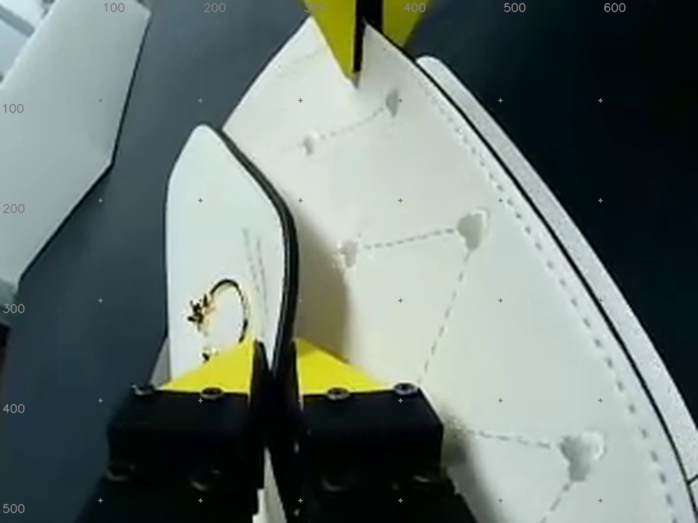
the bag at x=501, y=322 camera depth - 9.3 centimeters
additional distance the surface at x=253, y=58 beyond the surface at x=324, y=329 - 20.4 centimeters
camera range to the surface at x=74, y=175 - 45.6 centimeters
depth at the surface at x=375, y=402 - 8.8 centimeters
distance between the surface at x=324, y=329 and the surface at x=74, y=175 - 44.4 centimeters
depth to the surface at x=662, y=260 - 12.0 centimeters
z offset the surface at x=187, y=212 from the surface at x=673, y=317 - 7.6 centimeters
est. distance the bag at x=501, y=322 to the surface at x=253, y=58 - 31.0 centimeters
